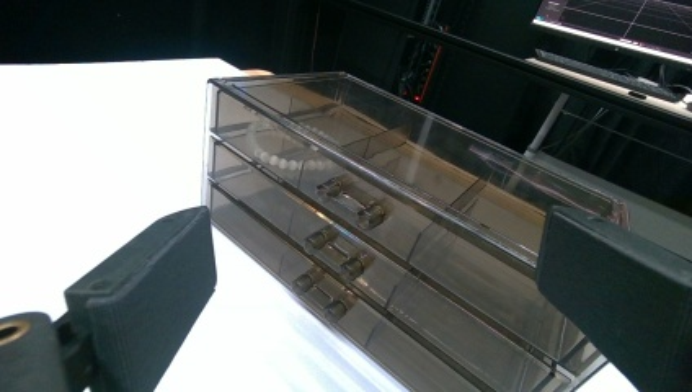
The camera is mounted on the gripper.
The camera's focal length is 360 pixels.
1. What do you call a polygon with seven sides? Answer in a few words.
A heptagon
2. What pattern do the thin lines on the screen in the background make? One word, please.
Grid
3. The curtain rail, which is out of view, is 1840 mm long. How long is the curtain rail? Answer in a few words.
1840 mm long
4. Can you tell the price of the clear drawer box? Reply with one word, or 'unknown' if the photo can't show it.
Unknown
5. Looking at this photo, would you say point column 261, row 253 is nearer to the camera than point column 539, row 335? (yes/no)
no
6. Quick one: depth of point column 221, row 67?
Approximately 57.8 cm.
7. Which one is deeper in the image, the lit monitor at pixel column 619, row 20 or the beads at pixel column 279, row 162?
The farther one is the lit monitor.
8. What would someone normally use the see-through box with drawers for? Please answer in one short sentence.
It is normally used to store and organize small items.
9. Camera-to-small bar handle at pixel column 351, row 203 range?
The depth is 17.7 cm.
